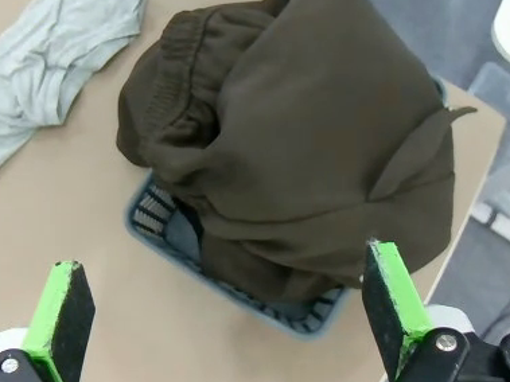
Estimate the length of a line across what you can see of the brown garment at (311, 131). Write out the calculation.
Actual span ≈ 23.4 cm
Edges: (197, 211), (417, 59)
Span in the image = √((417 - 197)² + (211 - 59)²) = 267 px
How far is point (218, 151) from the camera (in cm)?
35.0
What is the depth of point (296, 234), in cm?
37.4
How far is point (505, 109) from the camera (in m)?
1.53
